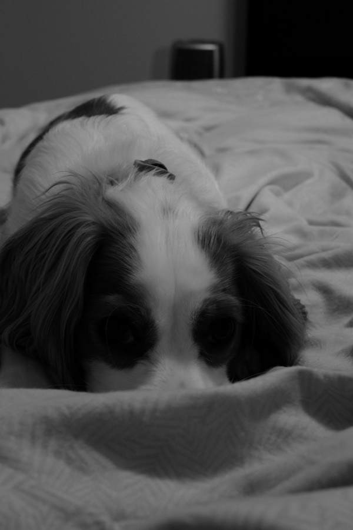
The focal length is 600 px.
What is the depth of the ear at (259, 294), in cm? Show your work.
Edges: (245, 211), (258, 374)
Real size ≈ 12.6 cm
Size in pixels = sqrt((258 - 245)^2 + (374 - 211)^2) = 164 px
Depth = focal length * real size / size in pixels = 600 * 12.6 / 164 = 46.1 cm
